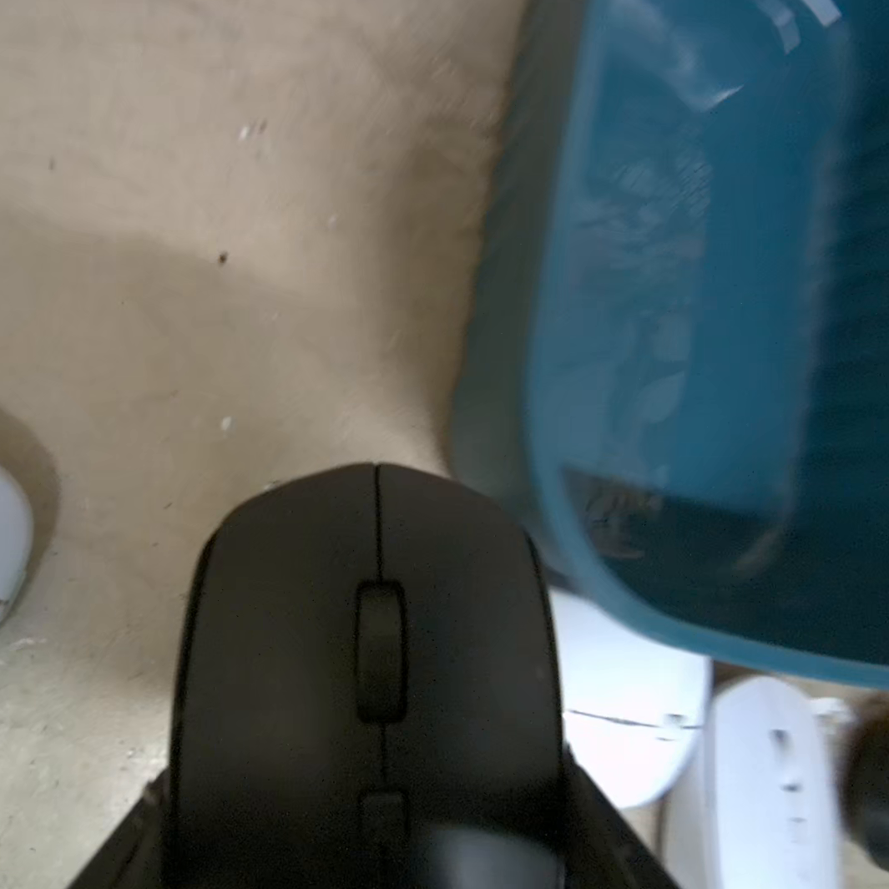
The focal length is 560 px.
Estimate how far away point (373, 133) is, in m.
0.168
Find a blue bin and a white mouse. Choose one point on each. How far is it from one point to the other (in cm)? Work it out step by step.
Blue bin: at (780, 230), depth ~ 21.0 cm
White mouse: at (753, 811), depth ~ 17.7 cm
Difference in the image plane ~ 18.8 cm
Depth difference = 21.0 - 17.7 = 3.3 cm
Distance = sqrt(difference in the image plane**2 + depth difference**2) = sqrt(18.8**2 + 3.3**2) = 19.1 cm
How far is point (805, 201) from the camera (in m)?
0.213
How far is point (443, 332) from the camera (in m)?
0.174
